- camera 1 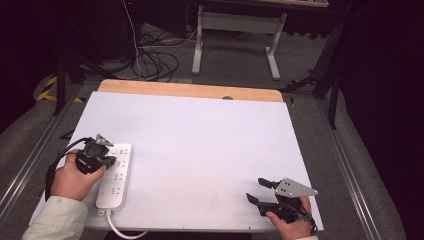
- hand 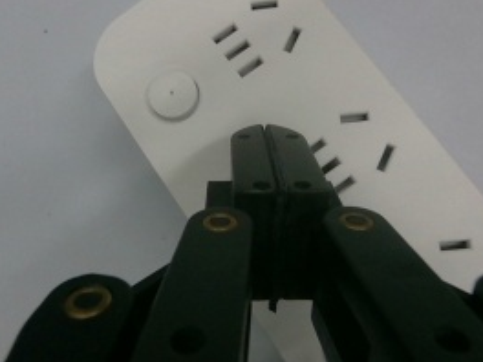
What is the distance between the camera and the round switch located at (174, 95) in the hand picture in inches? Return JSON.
{"estimate_in": 4.4}
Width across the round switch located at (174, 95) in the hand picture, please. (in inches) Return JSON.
{"estimate_in": 0.6}
